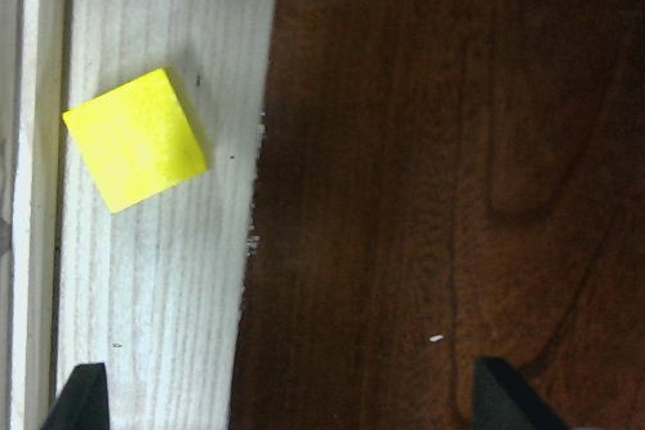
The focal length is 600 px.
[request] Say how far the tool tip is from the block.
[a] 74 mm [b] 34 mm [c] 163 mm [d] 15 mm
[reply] c
